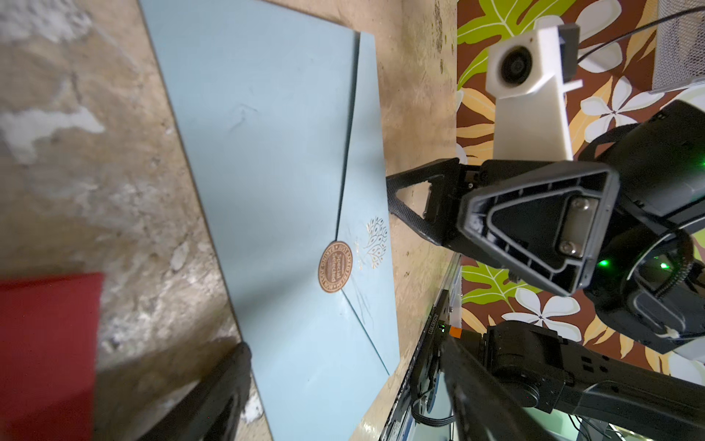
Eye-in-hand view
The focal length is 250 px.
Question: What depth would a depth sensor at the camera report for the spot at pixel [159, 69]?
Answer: Approximately 6.9 cm

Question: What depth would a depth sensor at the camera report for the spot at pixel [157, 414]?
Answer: Approximately 7.3 cm

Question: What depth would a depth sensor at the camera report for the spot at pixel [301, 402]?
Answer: Approximately 12.9 cm

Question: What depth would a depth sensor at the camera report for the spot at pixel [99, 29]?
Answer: Approximately 5.8 cm

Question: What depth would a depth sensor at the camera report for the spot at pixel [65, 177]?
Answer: Approximately 5.5 cm

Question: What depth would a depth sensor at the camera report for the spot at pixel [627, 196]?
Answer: Approximately 17.2 cm

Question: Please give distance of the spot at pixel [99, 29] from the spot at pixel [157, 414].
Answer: Approximately 9.8 cm

